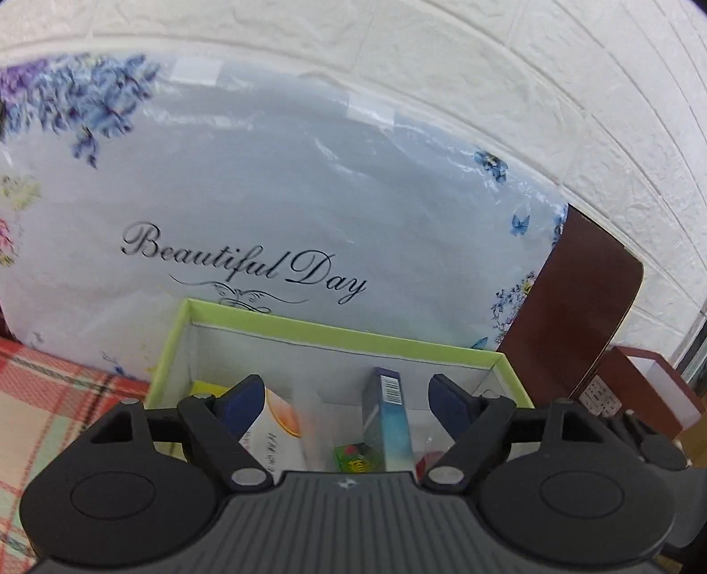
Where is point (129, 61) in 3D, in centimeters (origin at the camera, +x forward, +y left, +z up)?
(13.2, 13.2, 13.7)

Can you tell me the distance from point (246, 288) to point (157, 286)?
6.6 centimetres

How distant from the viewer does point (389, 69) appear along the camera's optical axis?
185mm

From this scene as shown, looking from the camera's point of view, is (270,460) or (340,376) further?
(340,376)

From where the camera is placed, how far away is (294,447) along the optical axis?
0.21 m

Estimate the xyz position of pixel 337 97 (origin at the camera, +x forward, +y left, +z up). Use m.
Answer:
(0.173, 0.009, 0.110)

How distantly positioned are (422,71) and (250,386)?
0.703ft

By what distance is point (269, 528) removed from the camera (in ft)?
0.14

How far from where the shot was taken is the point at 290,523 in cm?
4.6

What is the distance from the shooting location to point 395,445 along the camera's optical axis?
8.07 inches

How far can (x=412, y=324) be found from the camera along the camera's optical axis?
0.26 metres

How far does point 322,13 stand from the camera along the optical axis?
0.518ft

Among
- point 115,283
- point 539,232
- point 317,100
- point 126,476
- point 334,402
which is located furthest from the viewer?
point 334,402

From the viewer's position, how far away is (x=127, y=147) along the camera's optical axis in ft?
0.51

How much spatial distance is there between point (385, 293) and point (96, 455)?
0.688 ft

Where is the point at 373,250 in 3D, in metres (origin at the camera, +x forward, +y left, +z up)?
(0.223, -0.014, 0.025)

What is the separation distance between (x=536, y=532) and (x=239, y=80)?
218 millimetres

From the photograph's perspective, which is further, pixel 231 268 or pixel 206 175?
pixel 231 268

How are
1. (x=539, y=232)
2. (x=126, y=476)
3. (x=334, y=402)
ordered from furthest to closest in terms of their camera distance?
(x=334, y=402) → (x=539, y=232) → (x=126, y=476)

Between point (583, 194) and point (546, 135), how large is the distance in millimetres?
78

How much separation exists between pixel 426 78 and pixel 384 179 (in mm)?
81

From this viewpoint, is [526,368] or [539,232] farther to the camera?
[526,368]

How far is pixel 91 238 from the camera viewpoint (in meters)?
0.18
